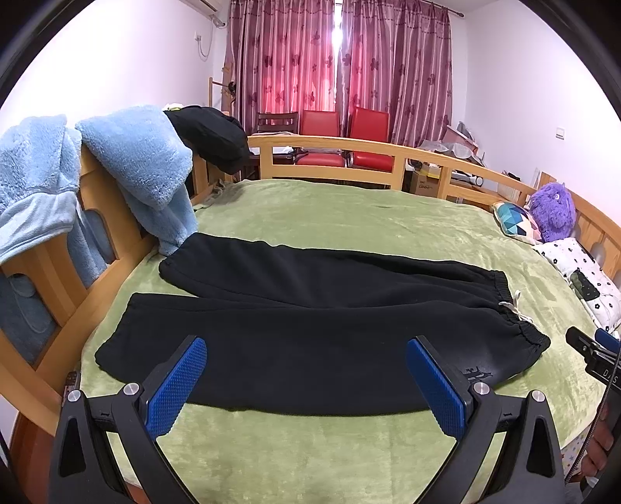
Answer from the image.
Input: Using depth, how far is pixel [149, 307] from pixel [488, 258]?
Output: The distance is about 101.4 cm.
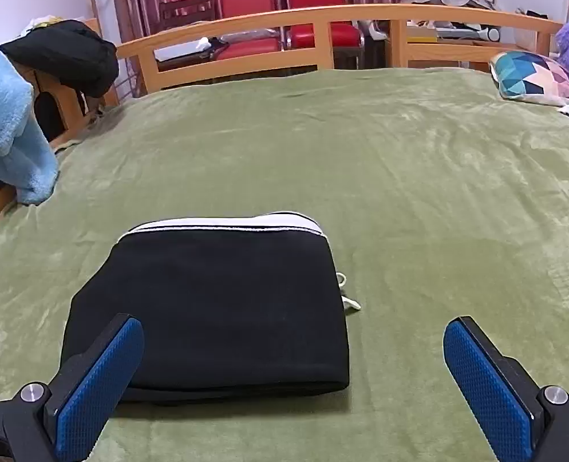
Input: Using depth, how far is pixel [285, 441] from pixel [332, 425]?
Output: The distance is about 4.6 cm.
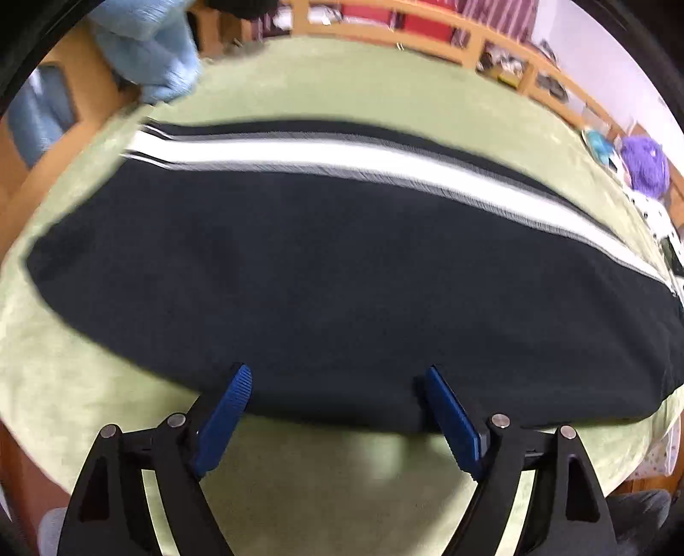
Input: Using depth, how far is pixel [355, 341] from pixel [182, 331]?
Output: The distance is about 8.9 cm.
